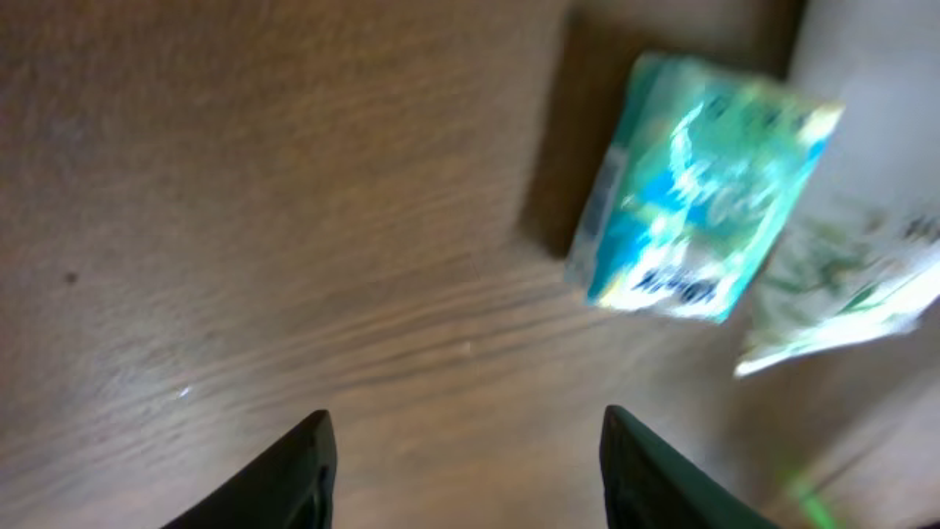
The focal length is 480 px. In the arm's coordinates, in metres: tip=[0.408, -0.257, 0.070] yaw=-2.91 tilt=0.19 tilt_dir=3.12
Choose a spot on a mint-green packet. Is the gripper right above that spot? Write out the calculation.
Mint-green packet: pixel (720, 137)
Where the gripper would land: (427, 257)
Error right in the picture ≈ 0.077 m
Error up in the picture ≈ 0.046 m
Picture right, in the arm's axes = (cos(yaw), sin(yaw)) = (cos(-2.91), sin(-2.91)) = (-0.973, -0.230)
Picture up, in the arm's axes = (-sin(yaw), cos(yaw)) = (0.230, -0.973)
Move = error right × picture right + error up × picture up = 0.077 × (-0.973, -0.230) + 0.046 × (0.230, -0.973) = (-0.064, -0.062) m
Goal = tip + move = (0.408, -0.257) + (-0.064, -0.062) = (0.344, -0.319) m
Distance to move = √((-0.064)² + (-0.062)²) = 0.089 m
Lined up (within 0.02 m)? 0.089 ≥ 0.02, so no
